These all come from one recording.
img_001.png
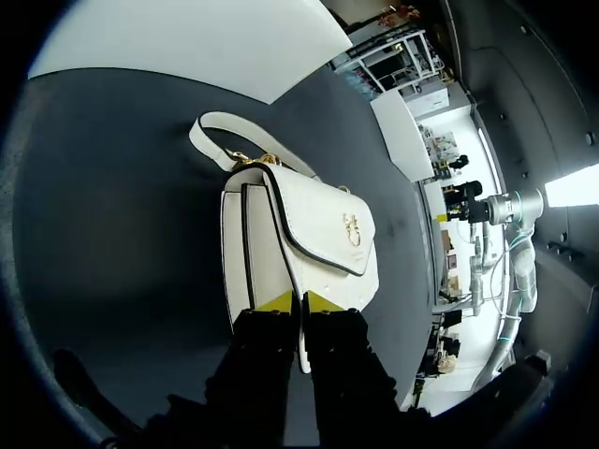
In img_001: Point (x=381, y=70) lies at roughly 255.7 centimeters from the camera.
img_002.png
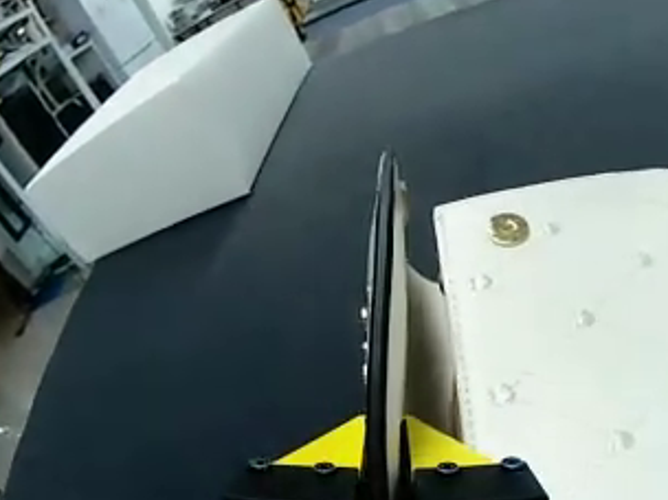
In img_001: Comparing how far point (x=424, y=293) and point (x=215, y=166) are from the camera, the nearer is point (x=215, y=166).
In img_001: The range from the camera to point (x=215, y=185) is 17.6 centimeters.
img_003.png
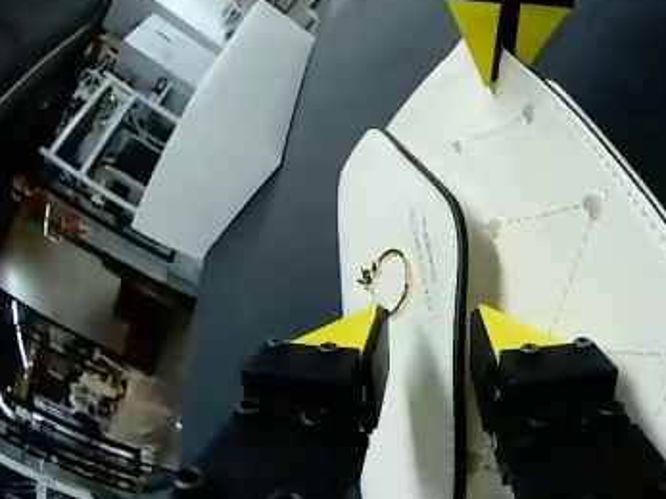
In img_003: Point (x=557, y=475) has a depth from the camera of 5.4 centimeters.
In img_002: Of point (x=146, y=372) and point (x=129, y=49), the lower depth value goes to point (x=146, y=372).
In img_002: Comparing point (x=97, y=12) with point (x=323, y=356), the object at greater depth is point (x=97, y=12).
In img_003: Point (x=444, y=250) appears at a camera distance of 13.5 centimeters.
